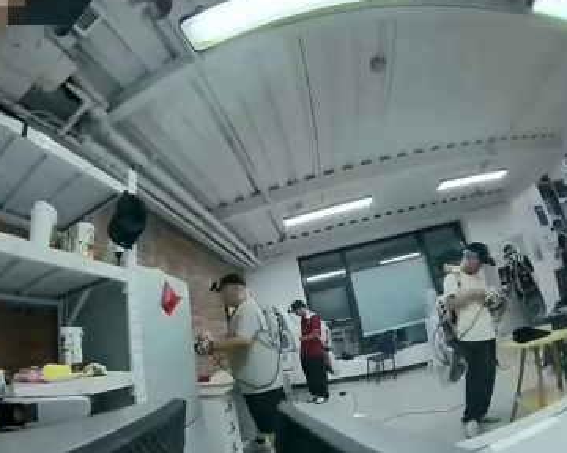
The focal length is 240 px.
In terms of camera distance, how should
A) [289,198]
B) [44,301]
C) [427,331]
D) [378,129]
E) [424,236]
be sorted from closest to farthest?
1. [44,301]
2. [378,129]
3. [289,198]
4. [427,331]
5. [424,236]

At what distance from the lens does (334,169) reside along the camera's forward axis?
124.66 inches

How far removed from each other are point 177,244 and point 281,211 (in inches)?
62.73

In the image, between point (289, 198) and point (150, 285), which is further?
point (289, 198)

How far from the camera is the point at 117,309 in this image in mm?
836

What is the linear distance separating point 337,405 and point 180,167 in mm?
3502

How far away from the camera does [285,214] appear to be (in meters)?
3.711

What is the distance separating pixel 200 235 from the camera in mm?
2904

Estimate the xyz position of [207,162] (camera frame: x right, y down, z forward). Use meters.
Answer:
(-0.765, -0.686, 2.413)

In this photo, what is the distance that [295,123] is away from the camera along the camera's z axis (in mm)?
2327

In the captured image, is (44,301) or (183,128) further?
(183,128)

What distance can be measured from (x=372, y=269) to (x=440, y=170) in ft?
6.939

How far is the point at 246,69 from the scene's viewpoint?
5.603 ft

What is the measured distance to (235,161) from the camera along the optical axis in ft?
8.331

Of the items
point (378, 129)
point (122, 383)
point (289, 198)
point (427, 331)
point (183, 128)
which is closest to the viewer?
point (122, 383)

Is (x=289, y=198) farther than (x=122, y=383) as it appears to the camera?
Yes

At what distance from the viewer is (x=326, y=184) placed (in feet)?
10.400

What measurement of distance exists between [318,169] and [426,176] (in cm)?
181.2

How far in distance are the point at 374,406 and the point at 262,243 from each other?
3329 mm

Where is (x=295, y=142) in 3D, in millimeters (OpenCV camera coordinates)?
(137, -886, 2561)

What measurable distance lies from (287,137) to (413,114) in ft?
4.721

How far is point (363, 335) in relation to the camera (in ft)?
13.571

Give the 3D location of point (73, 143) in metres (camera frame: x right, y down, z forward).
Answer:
(-1.359, -0.656, 1.238)
